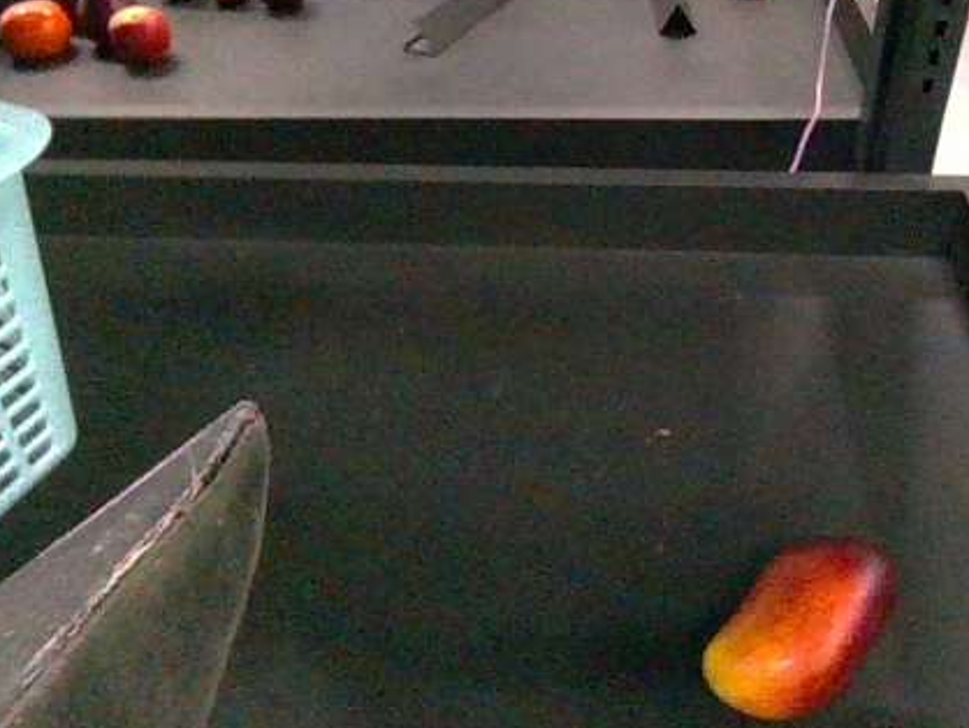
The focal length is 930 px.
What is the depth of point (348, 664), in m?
0.499
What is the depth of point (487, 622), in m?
0.519
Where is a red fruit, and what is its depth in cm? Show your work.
Position in the image: (814, 613)
Edge pixels: (743, 710), (868, 543)
Span in pixels = sqrt((868 - 743)**2 + (710 - 543)**2) = 209 px
Real span ~ 11.3 cm
Depth = focal length * real span / span in pixels = 930 * 11.3 / 209 = 50.3 cm
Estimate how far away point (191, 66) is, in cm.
115.4
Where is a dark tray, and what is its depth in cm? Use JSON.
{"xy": [562, 397], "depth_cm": 67.1}
